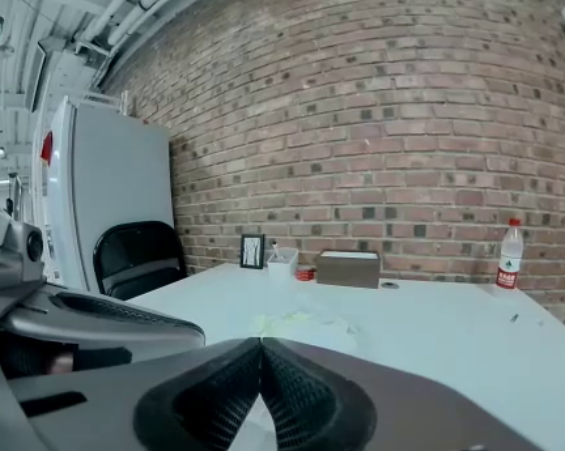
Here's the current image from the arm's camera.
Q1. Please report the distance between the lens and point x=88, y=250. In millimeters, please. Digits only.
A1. 562

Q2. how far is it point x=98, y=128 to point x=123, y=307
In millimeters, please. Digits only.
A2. 945

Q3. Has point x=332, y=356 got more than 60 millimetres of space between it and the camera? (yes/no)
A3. Yes.

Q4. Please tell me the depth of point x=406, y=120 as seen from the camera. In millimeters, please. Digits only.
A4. 595

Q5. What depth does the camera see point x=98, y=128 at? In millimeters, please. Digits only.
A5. 591

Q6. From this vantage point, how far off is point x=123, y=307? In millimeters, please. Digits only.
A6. 97

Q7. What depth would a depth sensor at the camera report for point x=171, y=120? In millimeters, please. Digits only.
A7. 1026

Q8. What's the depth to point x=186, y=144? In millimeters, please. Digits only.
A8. 991

